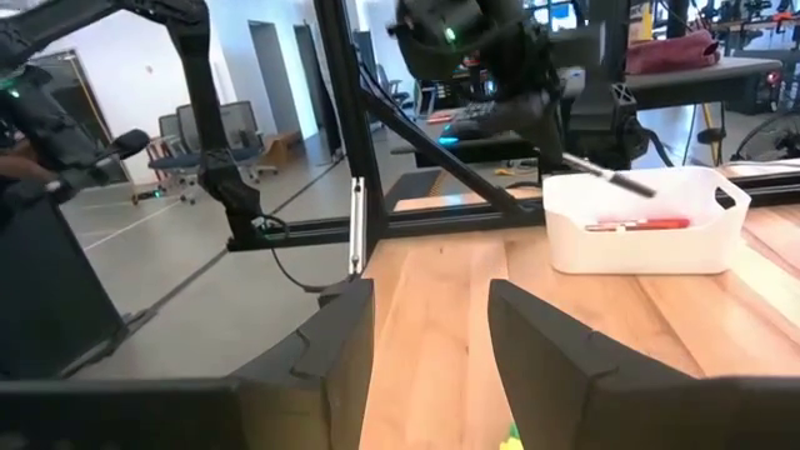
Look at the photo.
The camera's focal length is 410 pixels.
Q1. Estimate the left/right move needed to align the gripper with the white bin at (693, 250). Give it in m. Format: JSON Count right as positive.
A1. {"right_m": 0.296}

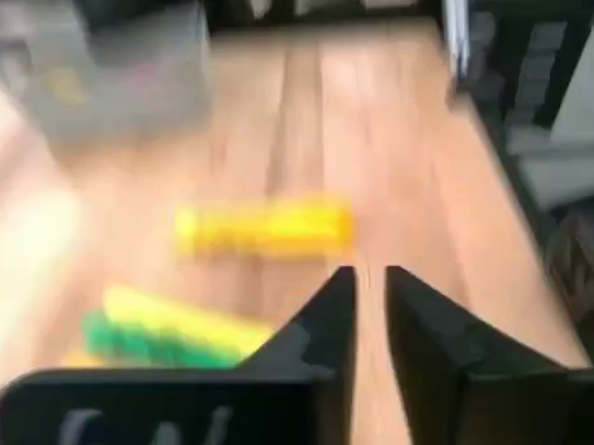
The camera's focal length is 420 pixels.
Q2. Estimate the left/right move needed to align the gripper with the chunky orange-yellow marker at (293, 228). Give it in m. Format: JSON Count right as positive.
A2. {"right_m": -0.043}

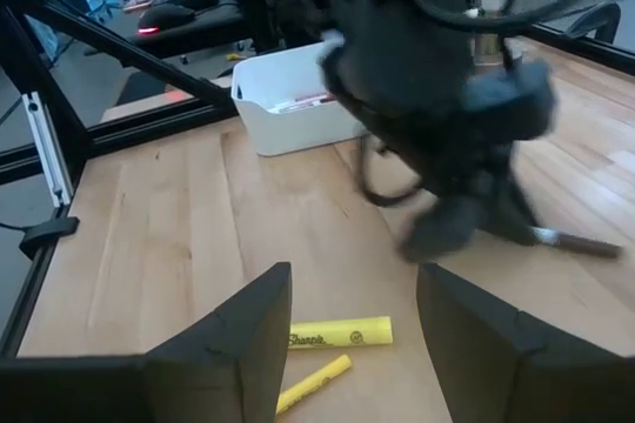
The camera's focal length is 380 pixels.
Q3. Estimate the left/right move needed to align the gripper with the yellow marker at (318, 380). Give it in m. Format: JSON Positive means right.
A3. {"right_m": -0.013}

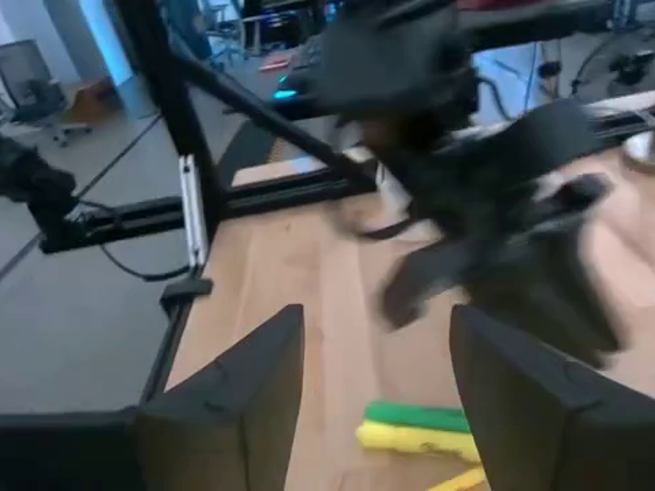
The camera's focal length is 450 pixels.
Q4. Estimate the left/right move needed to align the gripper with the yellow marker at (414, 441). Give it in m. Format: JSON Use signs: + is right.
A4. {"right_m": 0.041}

